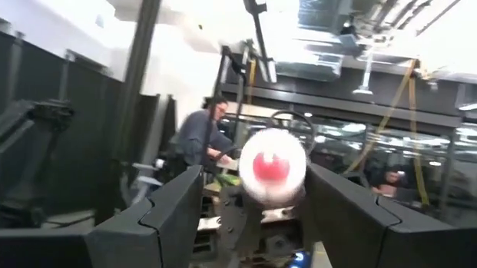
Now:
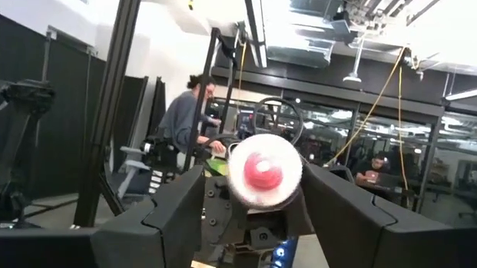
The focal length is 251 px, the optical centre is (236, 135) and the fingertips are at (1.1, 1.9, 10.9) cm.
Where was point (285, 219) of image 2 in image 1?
[300, 228]
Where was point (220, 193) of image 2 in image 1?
[235, 202]
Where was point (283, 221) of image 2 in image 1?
[298, 230]
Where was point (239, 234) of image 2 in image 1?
[253, 240]
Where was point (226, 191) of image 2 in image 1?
[240, 198]
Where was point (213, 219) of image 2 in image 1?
[229, 226]
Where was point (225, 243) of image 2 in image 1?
[241, 253]
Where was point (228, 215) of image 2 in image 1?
[243, 222]
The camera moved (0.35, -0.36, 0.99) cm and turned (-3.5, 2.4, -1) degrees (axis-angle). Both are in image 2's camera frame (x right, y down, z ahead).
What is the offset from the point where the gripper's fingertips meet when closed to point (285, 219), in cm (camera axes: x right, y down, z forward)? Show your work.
Match in image 1: (300, 228)
Lens distortion: small
Corrected for the turn = (300, 228) rotated by (3.5, -2.4, 1) degrees = (286, 211)
Parallax in y = 211 - 219 = -8 px, too small to triangulate
Estimated depth ~ 21.1 cm
Right of the camera = (x - centre x) * depth / focal length = (285 - 236) * 21.1 / 251 = 4.1 cm
Down from the camera = (y - centre y) * depth / focal length = (219 - 135) * 21.1 / 251 = 7.1 cm
From the fingertips = (right, down, depth) - fingertips = (4.1, 7.1, 21.1) - (1.1, 1.9, 10.9) = (3.0, 5.2, 10.2) cm
Would the fingertips close on that exact spot? no
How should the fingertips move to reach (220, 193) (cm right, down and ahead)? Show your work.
Match in image 1: (235, 202)
Lens distortion: small
Corrected for the turn = (235, 202) rotated by (3.5, -2.4, 1) degrees = (224, 186)
Parallax in y = 186 - 193 = -7 px, too small to triangulate
Estimated depth ~ 21.5 cm
Right of the camera = (x - centre x) * depth / focal length = (220 - 236) * 21.5 / 251 = -1.4 cm
Down from the camera = (y - centre y) * depth / focal length = (193 - 135) * 21.5 / 251 = 5.0 cm
From the fingertips = (right, down, depth) - fingertips = (-1.4, 5.0, 21.5) - (1.1, 1.9, 10.9) = (-2.5, 3.1, 10.6) cm
Would the fingertips close on that exact spot? no
